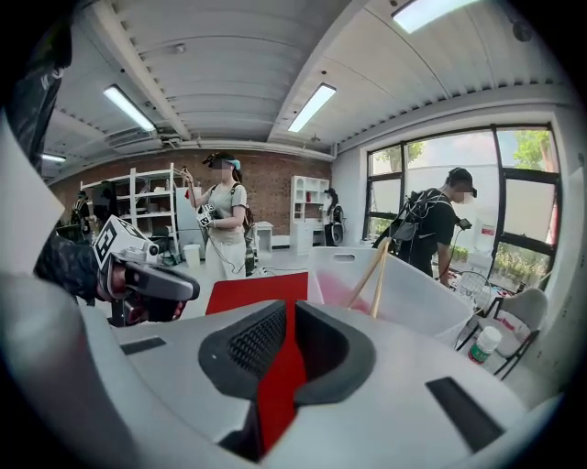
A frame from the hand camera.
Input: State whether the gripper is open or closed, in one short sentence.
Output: The gripper is open, with a gap between its jaws.
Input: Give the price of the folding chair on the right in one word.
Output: Unknown
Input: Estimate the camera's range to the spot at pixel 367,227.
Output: About 3.43 m.
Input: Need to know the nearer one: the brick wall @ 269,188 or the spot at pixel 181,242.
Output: The spot at pixel 181,242.
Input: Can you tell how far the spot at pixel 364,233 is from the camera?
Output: About 3.49 m.
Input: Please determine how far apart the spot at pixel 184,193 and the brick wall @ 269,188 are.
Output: About 2.09 m.
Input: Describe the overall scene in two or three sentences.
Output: This is a fisheye view of a bright indoor room with white shelving, a brick wall, ceiling lights and large dark-framed windows. Two people wearing headgear and backpacks are standing and working, one on the left and one near the windows on the right. In the foreground are the gripper's jaws, something flat and red, and a pale plastic bin with thin wooden-looking sticks.
